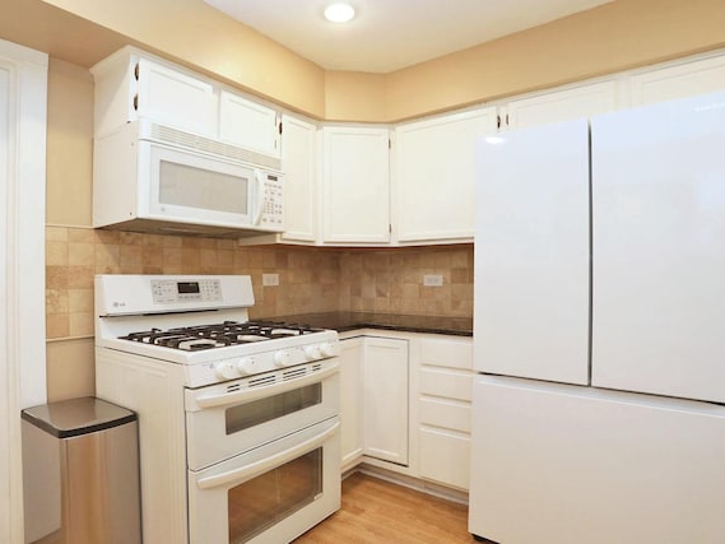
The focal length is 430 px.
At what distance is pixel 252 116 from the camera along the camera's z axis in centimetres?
219

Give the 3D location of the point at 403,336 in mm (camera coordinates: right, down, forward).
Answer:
(221, 350, 2303)

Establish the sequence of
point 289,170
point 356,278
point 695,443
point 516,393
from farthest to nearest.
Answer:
point 356,278, point 289,170, point 516,393, point 695,443

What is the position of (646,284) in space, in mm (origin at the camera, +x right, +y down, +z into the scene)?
(978, 44, 1451)

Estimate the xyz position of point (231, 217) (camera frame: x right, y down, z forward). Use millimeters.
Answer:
(-601, -251, 1990)

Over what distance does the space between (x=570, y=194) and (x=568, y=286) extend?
1.14 feet

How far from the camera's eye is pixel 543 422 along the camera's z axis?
1638 millimetres

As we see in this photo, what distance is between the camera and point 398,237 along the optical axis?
8.47ft

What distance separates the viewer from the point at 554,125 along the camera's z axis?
165 cm

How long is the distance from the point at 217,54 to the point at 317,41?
0.56 metres

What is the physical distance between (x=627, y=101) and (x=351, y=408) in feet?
6.66

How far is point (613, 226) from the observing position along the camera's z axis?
151cm

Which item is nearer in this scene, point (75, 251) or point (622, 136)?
point (622, 136)

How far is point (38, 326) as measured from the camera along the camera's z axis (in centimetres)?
176

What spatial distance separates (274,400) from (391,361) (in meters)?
0.77

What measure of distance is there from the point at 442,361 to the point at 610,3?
183cm

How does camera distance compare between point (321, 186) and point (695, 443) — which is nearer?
point (695, 443)

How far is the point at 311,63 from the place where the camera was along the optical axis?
8.11 feet

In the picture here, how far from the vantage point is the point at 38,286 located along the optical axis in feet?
5.75

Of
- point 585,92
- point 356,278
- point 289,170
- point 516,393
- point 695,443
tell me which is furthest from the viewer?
point 356,278

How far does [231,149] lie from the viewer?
1979mm

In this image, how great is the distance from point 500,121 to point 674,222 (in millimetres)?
1100
